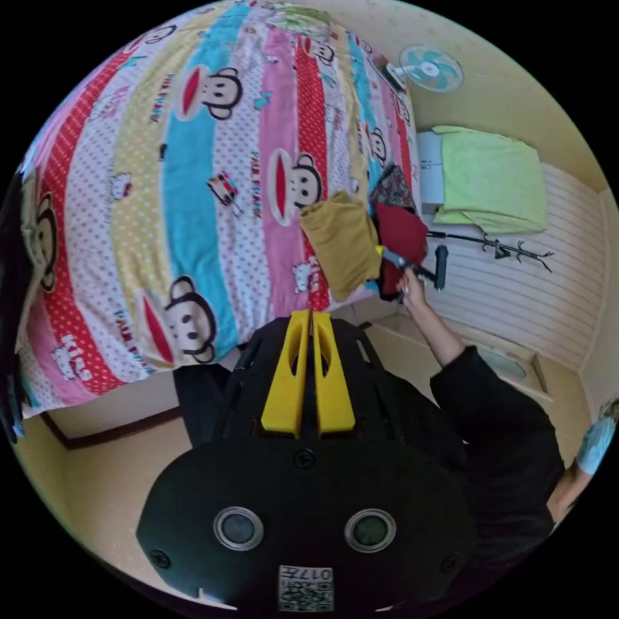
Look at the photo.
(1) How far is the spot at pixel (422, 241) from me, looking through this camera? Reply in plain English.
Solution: The z-distance from the camera to the spot at pixel (422, 241) is 626 millimetres.
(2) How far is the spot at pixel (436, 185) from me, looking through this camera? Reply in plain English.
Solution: The z-distance from the camera to the spot at pixel (436, 185) is 1297 millimetres.
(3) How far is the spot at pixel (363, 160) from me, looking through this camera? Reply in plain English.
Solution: The z-distance from the camera to the spot at pixel (363, 160) is 528 millimetres.
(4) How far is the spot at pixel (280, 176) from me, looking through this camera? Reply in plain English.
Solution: The z-distance from the camera to the spot at pixel (280, 176) is 386 millimetres.
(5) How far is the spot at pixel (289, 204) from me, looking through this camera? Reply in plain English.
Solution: The z-distance from the camera to the spot at pixel (289, 204) is 424 millimetres.
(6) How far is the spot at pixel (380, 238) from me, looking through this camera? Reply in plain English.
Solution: The z-distance from the camera to the spot at pixel (380, 238) is 626 millimetres.
